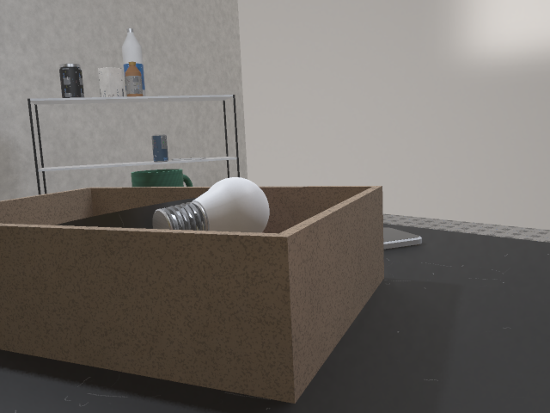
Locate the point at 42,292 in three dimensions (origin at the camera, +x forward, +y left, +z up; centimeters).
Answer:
(27.2, 12.8, -4.7)

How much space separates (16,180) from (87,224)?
3.124 meters

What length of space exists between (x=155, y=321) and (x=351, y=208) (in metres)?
0.133

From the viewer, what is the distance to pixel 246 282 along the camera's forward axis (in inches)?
8.63

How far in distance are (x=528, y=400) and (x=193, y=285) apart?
155 millimetres

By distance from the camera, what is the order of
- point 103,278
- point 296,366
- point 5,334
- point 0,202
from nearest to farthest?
point 296,366 < point 103,278 < point 5,334 < point 0,202

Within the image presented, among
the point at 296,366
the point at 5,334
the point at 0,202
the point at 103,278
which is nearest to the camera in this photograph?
the point at 296,366

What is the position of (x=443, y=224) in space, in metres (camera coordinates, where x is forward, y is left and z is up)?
(4.999, -1.709, -0.187)

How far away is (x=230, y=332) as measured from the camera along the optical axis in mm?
226

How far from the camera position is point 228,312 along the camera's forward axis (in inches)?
8.87

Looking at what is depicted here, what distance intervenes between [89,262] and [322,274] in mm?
120

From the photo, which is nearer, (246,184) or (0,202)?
(246,184)

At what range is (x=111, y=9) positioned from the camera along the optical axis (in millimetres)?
3747

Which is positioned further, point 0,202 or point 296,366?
point 0,202

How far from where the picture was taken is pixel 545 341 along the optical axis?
0.269 meters

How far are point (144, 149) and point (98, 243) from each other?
4.017m

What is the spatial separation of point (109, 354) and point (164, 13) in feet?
14.760

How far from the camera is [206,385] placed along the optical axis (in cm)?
23.6

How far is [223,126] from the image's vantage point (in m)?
5.185

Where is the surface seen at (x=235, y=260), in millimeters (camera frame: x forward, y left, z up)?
(220, 18, -24)

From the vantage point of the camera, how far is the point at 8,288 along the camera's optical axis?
283 mm

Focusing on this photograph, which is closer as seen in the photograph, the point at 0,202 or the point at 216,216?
the point at 216,216

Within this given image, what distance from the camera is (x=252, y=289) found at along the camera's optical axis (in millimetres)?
218
